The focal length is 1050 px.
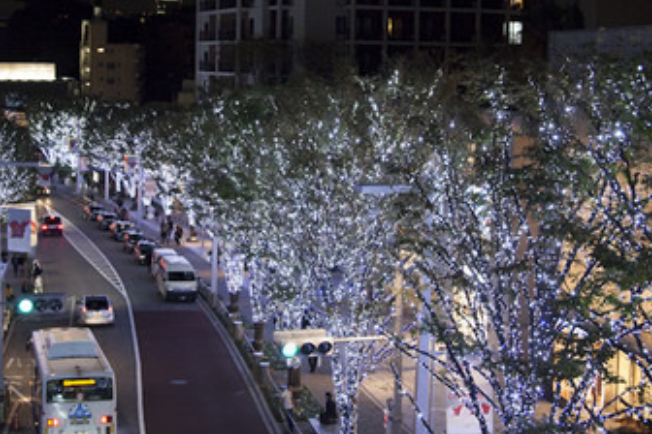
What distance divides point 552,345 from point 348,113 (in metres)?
12.8

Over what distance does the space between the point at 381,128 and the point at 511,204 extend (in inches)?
349

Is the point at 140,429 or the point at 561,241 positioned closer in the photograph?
the point at 561,241

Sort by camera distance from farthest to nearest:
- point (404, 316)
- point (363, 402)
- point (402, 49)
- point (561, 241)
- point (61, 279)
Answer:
point (402, 49)
point (61, 279)
point (404, 316)
point (363, 402)
point (561, 241)

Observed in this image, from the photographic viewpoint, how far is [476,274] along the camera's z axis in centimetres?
1655

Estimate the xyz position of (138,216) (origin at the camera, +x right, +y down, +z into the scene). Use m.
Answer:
(-12.05, -0.06, 67.01)

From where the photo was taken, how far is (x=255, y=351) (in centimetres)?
3330

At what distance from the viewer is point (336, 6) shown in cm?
7115

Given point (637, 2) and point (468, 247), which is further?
point (637, 2)

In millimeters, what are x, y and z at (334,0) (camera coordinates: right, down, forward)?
(605, -14819, 71059)

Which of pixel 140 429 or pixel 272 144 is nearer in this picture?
pixel 140 429

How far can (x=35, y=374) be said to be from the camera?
31250 millimetres

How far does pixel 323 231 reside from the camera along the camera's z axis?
82.7 feet

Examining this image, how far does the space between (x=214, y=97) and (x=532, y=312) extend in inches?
1557

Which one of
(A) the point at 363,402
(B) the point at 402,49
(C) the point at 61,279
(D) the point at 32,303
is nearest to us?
(D) the point at 32,303

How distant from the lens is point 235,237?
107 ft

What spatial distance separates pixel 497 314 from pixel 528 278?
3.57 m

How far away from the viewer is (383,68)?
1816 inches

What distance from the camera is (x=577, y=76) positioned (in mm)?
19605

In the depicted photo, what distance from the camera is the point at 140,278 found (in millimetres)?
46862

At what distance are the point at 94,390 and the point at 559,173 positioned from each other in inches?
559

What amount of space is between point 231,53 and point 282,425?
50203 millimetres

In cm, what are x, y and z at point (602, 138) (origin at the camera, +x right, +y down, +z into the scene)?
(390, -112, 1495)
